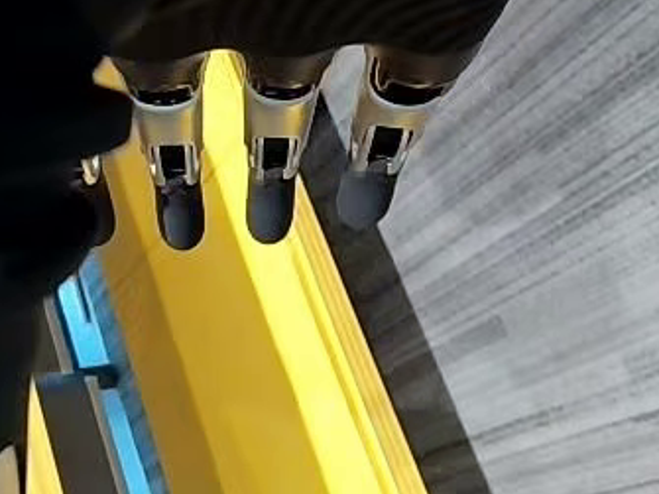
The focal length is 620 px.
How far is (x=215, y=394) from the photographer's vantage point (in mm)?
758

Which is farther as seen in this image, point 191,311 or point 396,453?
point 191,311

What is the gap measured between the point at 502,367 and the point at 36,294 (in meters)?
0.69

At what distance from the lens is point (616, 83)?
0.63 metres

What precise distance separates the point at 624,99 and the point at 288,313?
0.36 metres

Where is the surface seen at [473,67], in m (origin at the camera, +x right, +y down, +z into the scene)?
(0.147, -0.185, 0.716)

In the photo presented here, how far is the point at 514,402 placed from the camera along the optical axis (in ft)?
2.26

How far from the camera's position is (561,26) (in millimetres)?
660

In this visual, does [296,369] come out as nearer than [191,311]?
Yes

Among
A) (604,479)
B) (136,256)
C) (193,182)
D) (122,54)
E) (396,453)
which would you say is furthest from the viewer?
(136,256)

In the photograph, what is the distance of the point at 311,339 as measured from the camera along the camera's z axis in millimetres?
624

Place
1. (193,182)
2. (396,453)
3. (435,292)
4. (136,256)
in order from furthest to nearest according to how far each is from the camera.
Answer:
(136,256) > (435,292) > (396,453) > (193,182)

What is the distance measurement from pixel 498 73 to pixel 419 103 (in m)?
0.59

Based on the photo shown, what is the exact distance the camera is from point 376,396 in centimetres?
59.7

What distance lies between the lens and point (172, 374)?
82.9cm

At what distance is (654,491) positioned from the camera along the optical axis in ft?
1.97

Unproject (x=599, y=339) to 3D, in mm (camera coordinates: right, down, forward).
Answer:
(258, 93, 634)

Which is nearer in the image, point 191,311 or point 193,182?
point 193,182

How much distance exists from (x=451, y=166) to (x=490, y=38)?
0.13 m

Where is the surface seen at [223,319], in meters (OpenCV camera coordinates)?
(-0.130, 0.088, 0.739)

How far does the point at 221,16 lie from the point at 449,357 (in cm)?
68.9

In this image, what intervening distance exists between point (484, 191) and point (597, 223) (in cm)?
11.8

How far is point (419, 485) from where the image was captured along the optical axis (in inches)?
22.85
